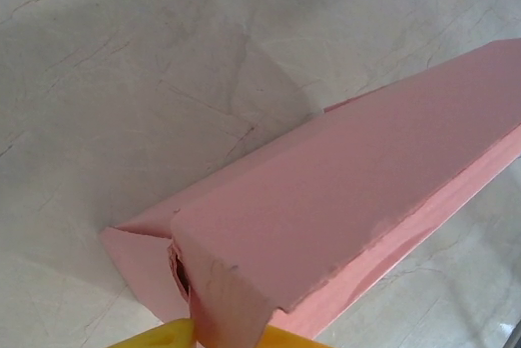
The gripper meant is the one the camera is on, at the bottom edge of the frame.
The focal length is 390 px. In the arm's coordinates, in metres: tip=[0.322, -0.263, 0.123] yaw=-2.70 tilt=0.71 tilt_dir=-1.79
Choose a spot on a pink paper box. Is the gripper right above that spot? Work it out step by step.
Pink paper box: pixel (277, 240)
Spot straight below the gripper: (110, 284)
Offset right in the image ≈ 0.005 m
Offset up in the image ≈ 0.024 m
Image right, in the arm's axes = (cos(yaw), sin(yaw)) = (cos(-2.70), sin(-2.70)) = (-0.904, -0.427)
Image up, in the arm's axes = (-sin(yaw), cos(yaw)) = (0.427, -0.904)
Move = offset right * image right + offset up * image up = 0.005 * (-0.904, -0.427) + 0.024 * (0.427, -0.904) = (0.006, -0.024) m
Target = tip + move = (0.322, -0.263) + (0.006, -0.024) = (0.328, -0.287) m
Distance to move = sqrt(0.006^2 + (-0.024)^2) = 0.025 m
Lined up (within 0.02 m)? 0.025 >= 0.02, so no
